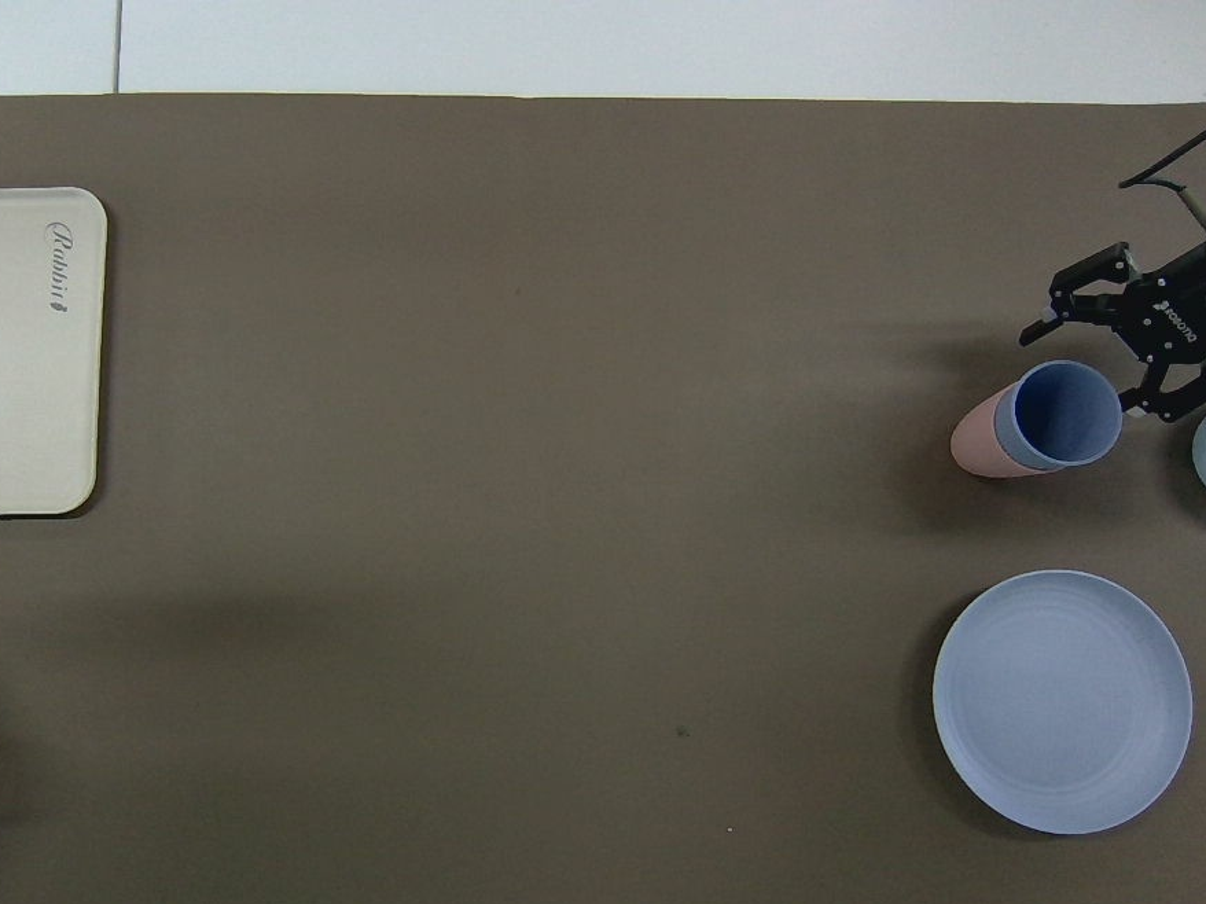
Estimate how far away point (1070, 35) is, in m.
0.91
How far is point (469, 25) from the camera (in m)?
0.91
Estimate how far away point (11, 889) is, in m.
0.81
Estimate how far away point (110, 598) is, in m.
0.84
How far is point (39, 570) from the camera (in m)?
0.84
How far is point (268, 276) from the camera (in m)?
0.88
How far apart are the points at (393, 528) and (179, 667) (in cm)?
22.8
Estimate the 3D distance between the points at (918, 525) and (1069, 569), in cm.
13.7
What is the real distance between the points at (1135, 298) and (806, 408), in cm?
26.2
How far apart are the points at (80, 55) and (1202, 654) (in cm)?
118.3
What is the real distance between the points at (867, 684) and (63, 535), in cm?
73.4
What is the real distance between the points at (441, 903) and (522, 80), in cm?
76.3
